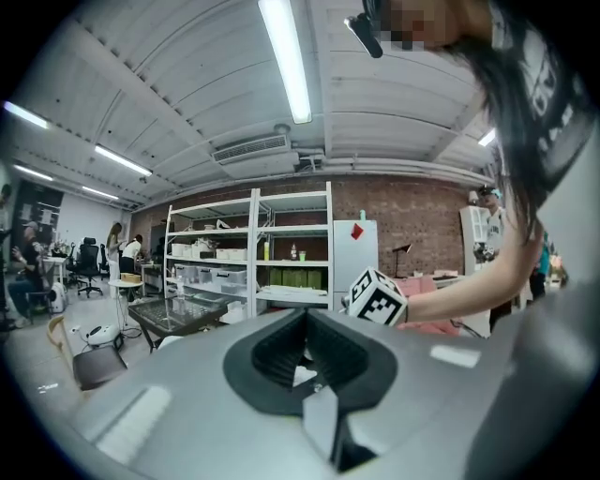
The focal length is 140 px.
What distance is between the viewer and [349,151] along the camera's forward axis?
2.205 meters

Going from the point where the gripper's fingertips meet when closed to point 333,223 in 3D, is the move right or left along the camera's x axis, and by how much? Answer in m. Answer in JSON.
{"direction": "right", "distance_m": 0.358}

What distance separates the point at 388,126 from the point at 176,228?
185.86 inches

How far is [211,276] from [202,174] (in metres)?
2.523

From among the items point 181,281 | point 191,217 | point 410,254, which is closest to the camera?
point 181,281

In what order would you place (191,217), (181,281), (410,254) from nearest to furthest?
(181,281)
(410,254)
(191,217)

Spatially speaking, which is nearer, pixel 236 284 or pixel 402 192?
pixel 236 284

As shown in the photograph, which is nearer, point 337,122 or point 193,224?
point 337,122

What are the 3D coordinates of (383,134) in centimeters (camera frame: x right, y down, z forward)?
(125.2, -164.1, 172.0)

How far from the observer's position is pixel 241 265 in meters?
2.082

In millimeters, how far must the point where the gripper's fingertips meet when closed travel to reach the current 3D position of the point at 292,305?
2249

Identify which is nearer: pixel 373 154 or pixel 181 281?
pixel 181 281

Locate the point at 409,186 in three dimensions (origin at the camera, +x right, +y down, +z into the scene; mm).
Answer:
(1950, -996, 2158)

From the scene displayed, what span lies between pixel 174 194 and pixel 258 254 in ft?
10.886

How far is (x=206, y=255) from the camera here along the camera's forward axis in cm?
194.4

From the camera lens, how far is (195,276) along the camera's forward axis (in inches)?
77.08

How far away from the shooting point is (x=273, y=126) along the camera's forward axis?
1.728 meters

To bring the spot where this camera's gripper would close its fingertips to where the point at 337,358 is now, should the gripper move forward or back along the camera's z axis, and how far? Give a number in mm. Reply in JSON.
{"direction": "back", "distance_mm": 43}

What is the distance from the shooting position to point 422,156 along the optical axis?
199.1cm

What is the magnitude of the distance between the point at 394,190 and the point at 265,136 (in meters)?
2.358

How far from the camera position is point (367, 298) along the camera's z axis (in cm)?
17.9

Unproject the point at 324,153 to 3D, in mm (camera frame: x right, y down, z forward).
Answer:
(365, -1457, 2142)

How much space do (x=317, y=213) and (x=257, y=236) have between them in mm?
1052

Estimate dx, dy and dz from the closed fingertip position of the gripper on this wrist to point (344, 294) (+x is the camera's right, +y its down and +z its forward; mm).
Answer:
(481, 593, 1466)

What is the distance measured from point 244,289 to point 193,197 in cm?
288.8

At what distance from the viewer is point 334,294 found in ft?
5.240

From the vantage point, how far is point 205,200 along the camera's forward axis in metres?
2.863
